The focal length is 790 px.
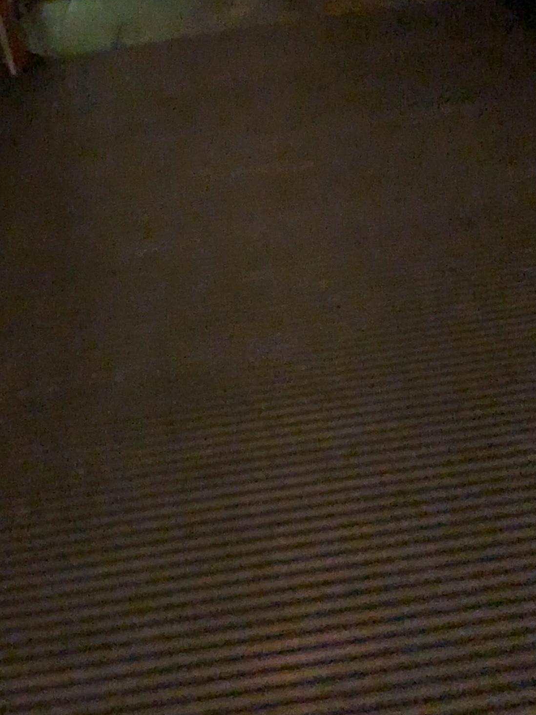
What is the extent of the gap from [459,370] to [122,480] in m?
0.88

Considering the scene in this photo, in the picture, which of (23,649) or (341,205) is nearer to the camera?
(23,649)

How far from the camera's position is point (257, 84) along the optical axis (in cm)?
375

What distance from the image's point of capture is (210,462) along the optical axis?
1.86 m

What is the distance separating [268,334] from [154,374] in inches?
13.3

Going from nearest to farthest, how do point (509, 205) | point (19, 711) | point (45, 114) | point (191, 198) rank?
1. point (19, 711)
2. point (509, 205)
3. point (191, 198)
4. point (45, 114)

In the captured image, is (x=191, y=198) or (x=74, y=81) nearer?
(x=191, y=198)

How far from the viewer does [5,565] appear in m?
1.68

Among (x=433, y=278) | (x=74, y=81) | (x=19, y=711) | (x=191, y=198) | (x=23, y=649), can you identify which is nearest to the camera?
(x=19, y=711)

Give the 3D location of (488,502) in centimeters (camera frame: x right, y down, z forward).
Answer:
(46, 31, 168)

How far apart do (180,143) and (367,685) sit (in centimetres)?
248

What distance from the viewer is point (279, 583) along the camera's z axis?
158 cm

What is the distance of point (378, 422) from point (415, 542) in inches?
14.1

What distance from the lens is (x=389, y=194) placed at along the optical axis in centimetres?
276

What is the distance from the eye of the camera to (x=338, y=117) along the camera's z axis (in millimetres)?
3337

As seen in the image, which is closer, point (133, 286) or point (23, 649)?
point (23, 649)

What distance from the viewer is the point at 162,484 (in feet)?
5.96

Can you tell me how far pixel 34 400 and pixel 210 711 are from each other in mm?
1004

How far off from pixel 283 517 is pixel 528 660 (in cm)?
55

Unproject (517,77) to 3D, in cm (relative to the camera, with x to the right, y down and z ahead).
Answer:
(111, -124, 348)

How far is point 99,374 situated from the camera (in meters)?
2.14

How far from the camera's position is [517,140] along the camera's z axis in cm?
299

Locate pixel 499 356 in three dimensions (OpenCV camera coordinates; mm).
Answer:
(594, -4, 2034)
